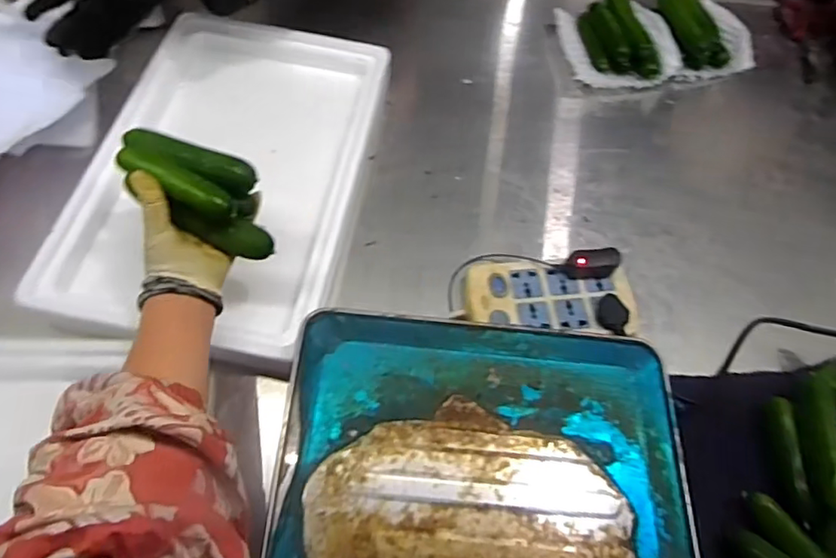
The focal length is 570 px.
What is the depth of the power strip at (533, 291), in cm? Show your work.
Edges: (452, 290), (636, 305)
Real size ~ 20.8 cm
Size in pixels = sqrt((636 - 452)**2 + (305 - 290)**2) = 185 px
Depth = focal length * real size / size in pixels = 570 * 20.8 / 185 = 64.1 cm
